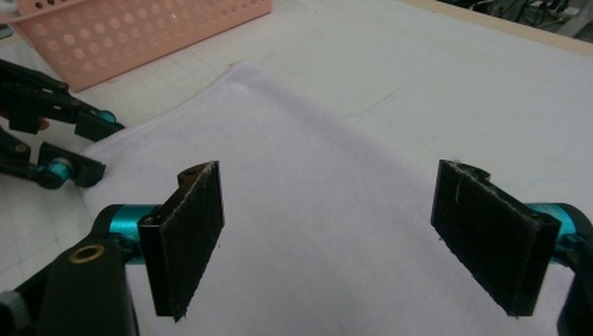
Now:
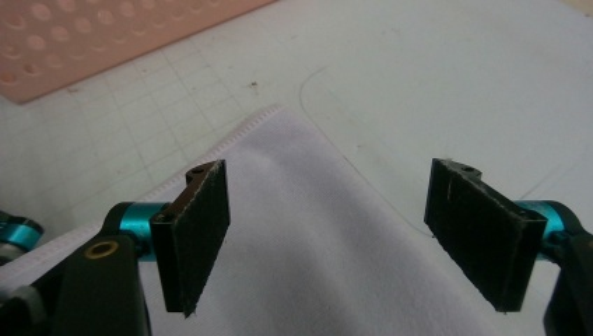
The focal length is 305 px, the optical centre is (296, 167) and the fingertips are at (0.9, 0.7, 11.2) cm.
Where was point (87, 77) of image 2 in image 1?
[121, 73]
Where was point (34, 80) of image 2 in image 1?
[89, 74]
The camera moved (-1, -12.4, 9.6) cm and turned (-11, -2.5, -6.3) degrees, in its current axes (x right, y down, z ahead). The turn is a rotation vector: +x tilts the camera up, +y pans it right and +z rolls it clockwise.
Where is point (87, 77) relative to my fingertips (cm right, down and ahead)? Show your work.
Match in image 1: (121, 73)
Lens distortion: small
Without the rotation = (121, 73) rotated by (11, 2.5, 6.3) degrees = (139, -13)
Disparity in y = -13 - 77 = -90 px
Pixels from centre = -13 - 167 = -180 px
Depth = (focal length · move down - pixels from centre · move ahead) / disparity = (305 · (-12.4) - (-180) · 9.6) / (-90) = (-3782 - (-1728)) / (-90) = -2054 / (-90) = 22.8 cm
Right of the camera ≈ -15.8 cm
Down from the camera ≈ -6.8 cm
From the fingertips = (right, down, depth) - fingertips = (-15.8, -6.8, 22.8) - (0.9, 0.7, 11.2) = (-16.7, -7.5, 11.6) cm
Would closing now pinch that exact spot? no
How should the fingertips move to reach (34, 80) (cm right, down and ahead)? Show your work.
Match in image 1: (89, 74)
Lens distortion: small
Without the rotation = (89, 74) rotated by (11, 2.5, 6.3) degrees = (106, -15)
Disparity in y = -15 - 80 = -95 px
Pixels from centre = -15 - 167 = -182 px
Depth = (focal length · move down - pixels from centre · move ahead) / disparity = (305 · (-12.4) - (-182) · 9.6) / (-95) = (-3782 - (-1747.2)) / (-95) = -2034.8 / (-95) = 21.4 cm
Right of the camera ≈ -18.6 cm
Down from the camera ≈ -6.2 cm
From the fingertips = (right, down, depth) - fingertips = (-18.6, -6.2, 21.4) - (0.9, 0.7, 11.2) = (-19.5, -6.9, 10.2) cm
Would closing now pinch that exact spot? no
